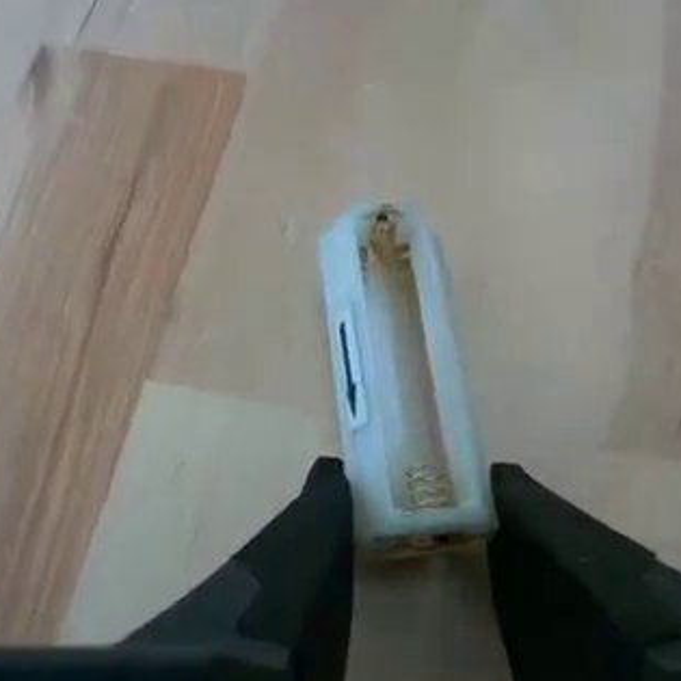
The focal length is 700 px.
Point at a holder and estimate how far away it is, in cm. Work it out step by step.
Pixel: (401, 381)
Edges: (372, 203), (430, 549)
Size in pixels = sqrt((430 - 372)^2 + (549 - 203)^2) = 351 px
Real size ≈ 5.5 cm
Distance = focal length * real size / size in pixels = 700 * 5.5 / 351 = 11.0 cm
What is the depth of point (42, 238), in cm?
13.1
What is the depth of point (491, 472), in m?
0.105
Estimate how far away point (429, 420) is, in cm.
10.4
